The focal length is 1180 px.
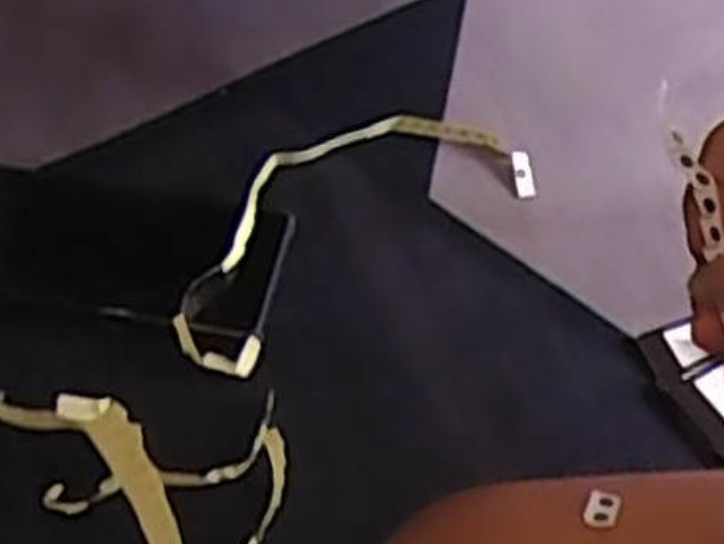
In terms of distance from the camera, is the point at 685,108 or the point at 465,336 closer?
the point at 465,336

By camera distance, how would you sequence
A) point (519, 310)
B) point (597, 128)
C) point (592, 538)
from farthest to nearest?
point (597, 128) > point (519, 310) > point (592, 538)

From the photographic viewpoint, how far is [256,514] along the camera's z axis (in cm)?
50.0

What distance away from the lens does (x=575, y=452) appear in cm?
51.6

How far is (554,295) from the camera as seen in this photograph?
571 mm

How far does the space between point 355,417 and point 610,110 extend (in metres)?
0.23

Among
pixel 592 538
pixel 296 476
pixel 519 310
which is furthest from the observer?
pixel 519 310

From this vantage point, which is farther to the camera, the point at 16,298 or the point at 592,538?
the point at 16,298

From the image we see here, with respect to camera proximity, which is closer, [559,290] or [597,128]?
[559,290]

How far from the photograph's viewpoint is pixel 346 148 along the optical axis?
631mm

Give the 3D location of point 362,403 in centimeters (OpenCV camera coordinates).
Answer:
(0.0, 6.0, 53.4)

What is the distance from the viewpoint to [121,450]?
51.4cm

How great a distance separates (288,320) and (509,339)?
104mm

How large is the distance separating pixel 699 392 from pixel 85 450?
276 mm

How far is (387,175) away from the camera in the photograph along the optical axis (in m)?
0.63

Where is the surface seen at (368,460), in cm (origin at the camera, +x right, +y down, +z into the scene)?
(0.3, 8.3, 51.6)

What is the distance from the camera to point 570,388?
0.53 metres

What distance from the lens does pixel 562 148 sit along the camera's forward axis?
24.59 inches

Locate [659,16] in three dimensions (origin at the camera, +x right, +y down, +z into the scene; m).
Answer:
(0.169, -0.144, 0.677)

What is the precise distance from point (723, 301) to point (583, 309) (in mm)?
234

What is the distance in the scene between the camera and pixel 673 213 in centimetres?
58.9

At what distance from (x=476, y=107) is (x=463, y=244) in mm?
87

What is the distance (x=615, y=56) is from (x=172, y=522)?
0.36 m
